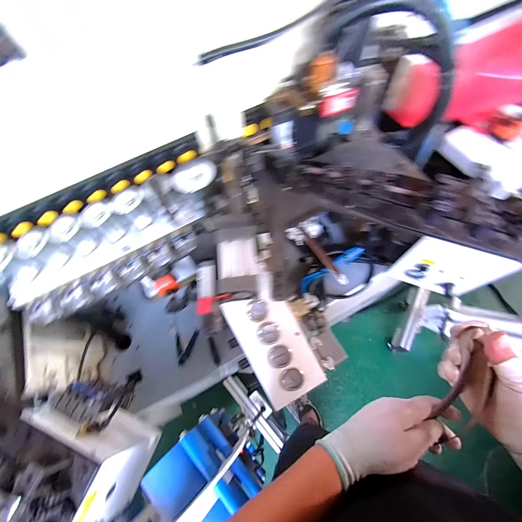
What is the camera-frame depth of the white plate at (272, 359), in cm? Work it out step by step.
Opposite edges: (232, 301), (288, 406)
Actual size across the view ≈ 30.5 cm
Size in the image = √((288 - 232)² + (406 - 301)²) = 119 px
Focal length ≈ 260 px
Depth = focal length × actual size / size in the image = 260 × 30.5 / 119 = 66.6 cm
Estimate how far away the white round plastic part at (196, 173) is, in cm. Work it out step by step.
Opposite edges: (171, 185), (216, 166)
Actual size across the view ≈ 11.7 cm
Size in the image = √((216 - 171)² + (185 - 166)²) = 49 px
Depth = focal length × actual size / size in the image = 260 × 11.7 / 49 = 62.1 cm
